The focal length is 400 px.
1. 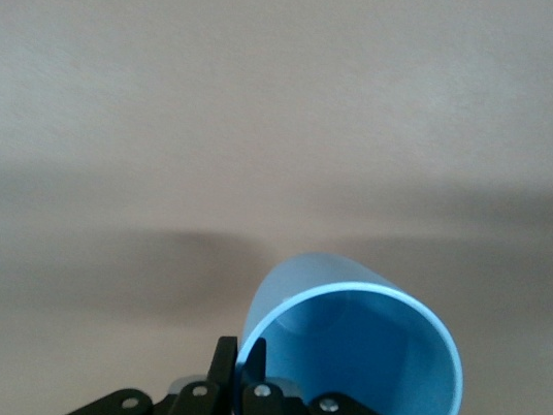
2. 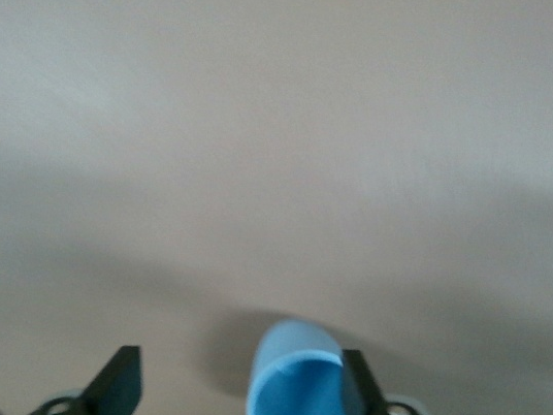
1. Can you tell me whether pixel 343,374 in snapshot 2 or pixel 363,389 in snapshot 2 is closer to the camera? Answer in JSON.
{"estimate": "pixel 363,389 in snapshot 2"}
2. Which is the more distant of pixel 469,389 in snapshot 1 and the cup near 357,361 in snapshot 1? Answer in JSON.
{"estimate": "pixel 469,389 in snapshot 1"}
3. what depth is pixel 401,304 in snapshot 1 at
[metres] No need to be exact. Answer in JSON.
{"estimate_m": 0.18}
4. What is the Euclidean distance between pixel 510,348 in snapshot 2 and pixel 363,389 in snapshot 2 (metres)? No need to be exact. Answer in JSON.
{"estimate_m": 0.30}
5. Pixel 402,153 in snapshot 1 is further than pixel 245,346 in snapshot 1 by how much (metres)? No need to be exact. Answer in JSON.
{"estimate_m": 0.18}
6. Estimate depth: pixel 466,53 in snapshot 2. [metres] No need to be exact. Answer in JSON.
{"estimate_m": 0.33}
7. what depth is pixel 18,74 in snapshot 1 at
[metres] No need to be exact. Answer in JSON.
{"estimate_m": 0.28}
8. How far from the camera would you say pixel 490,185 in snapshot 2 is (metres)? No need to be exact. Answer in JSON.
{"estimate_m": 0.34}
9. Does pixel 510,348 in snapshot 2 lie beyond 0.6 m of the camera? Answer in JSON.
{"estimate": false}
